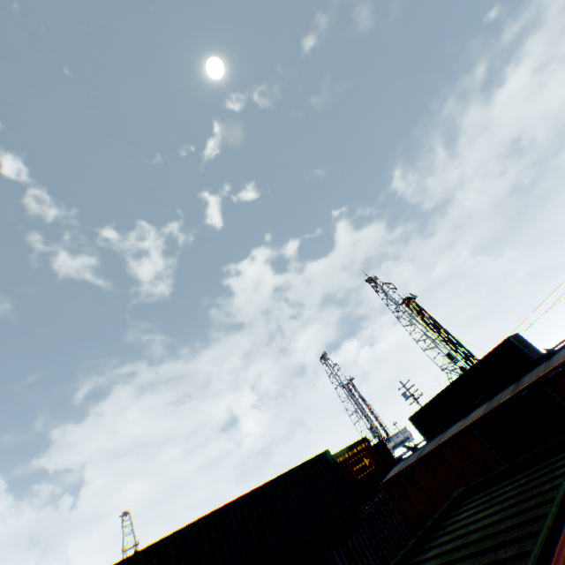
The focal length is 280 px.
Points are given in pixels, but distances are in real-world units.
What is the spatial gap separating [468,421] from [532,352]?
1683cm

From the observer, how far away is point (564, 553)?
1.73m

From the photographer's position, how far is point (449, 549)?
3.30 m

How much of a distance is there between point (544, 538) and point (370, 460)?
66.1ft

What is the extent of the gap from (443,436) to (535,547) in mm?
10302

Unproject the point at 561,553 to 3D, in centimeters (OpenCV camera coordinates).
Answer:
(172, 168, 175)

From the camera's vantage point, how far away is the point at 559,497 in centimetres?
240

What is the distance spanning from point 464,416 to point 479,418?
1.77 meters

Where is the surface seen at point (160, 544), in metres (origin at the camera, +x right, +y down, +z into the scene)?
(-4.38, 9.37, 10.11)

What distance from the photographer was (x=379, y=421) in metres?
74.9

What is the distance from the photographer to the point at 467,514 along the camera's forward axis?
13.0ft

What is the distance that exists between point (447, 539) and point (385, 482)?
9.96 meters

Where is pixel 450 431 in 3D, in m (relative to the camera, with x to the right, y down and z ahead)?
(6.18, 5.47, 10.38)

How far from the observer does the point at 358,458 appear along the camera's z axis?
61.4ft

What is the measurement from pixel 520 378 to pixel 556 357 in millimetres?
1472

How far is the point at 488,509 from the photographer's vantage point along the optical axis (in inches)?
141

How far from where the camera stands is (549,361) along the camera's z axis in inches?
330

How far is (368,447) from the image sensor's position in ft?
64.5
